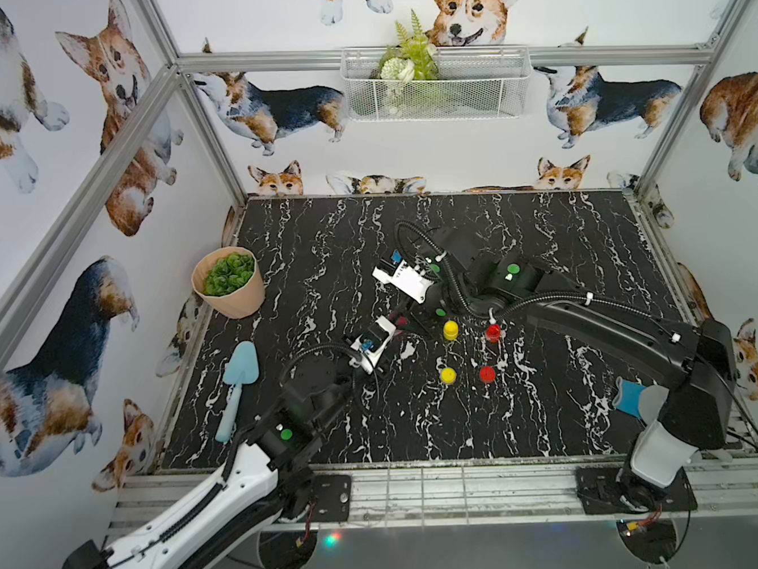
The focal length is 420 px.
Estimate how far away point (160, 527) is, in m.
0.47
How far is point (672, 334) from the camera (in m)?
0.46
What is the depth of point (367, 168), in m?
1.24
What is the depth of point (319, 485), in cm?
76.3
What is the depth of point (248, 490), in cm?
53.2
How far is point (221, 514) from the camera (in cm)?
50.8
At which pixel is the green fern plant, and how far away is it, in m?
(413, 58), 0.840 m
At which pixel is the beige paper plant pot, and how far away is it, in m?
(237, 303), 0.905 m
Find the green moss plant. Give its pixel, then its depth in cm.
(231, 271), 92.7 cm
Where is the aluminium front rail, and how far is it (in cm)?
(547, 500), 75.6 cm
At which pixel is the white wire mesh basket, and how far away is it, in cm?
(492, 81), 86.3 cm
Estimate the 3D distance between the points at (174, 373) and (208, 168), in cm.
51.6
